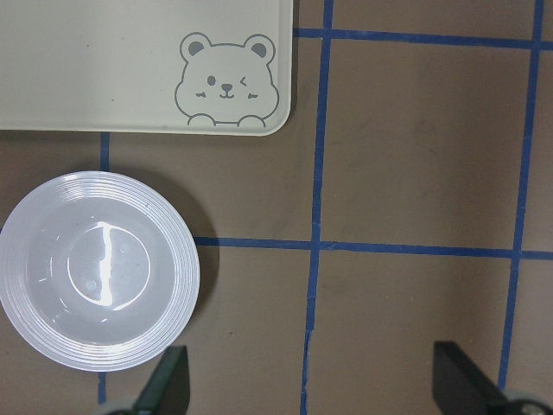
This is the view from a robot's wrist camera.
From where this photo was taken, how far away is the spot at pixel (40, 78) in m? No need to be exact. 0.45 m, roughly.
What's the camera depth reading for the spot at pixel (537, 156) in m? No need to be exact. That's 0.46 m.
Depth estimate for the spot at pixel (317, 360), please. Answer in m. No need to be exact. Maybe 0.49 m.
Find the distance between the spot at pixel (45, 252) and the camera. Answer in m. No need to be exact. That's 0.45 m.
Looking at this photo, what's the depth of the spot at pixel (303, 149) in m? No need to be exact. I'd say 0.46 m.
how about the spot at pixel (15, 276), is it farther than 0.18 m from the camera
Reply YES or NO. YES
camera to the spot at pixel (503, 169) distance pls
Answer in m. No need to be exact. That's 0.47 m.
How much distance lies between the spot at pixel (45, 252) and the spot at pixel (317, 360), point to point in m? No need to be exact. They're about 0.34 m apart.
